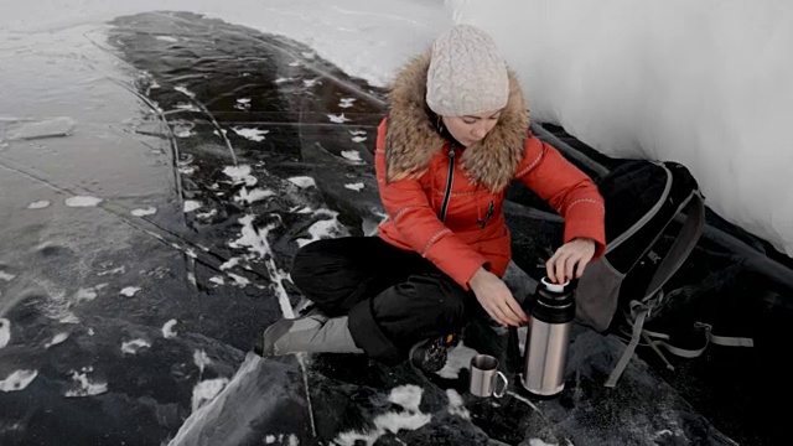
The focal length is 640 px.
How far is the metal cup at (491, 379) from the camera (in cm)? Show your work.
Edge pixels: (488, 354), (488, 398)
Real span ≈ 15.1 cm
Span in the image = 398 - 354 = 44 px
Distance from the camera = focal length × real span / span in the image = 640 × 15.1 / 44 = 219.6 cm
